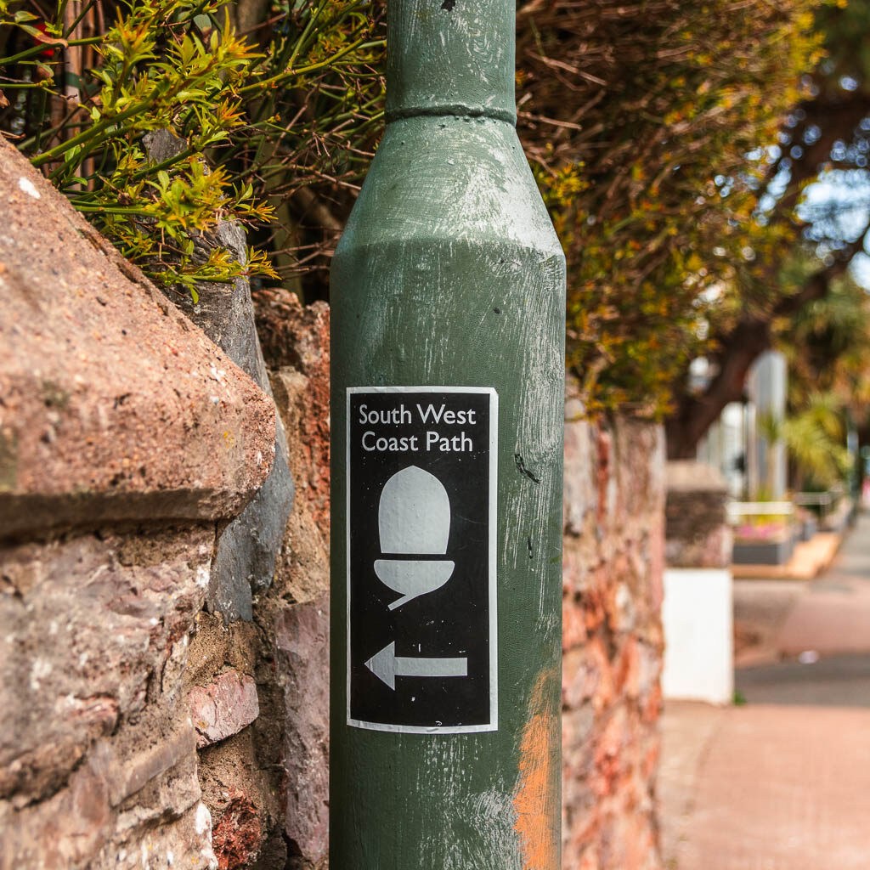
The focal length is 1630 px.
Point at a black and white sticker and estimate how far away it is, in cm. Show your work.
Location: (420, 558)
Opposite edges: (420, 386), (423, 731)
Apparent size = sqrt((423 - 420)^2 + (731 - 386)^2) = 345 px
True size ≈ 21.3 cm
Depth = focal length * true size / apparent size = 1630 * 21.3 / 345 = 100.6 cm
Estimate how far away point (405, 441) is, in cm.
100.6
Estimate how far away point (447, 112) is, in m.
1.057
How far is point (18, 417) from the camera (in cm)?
77.8
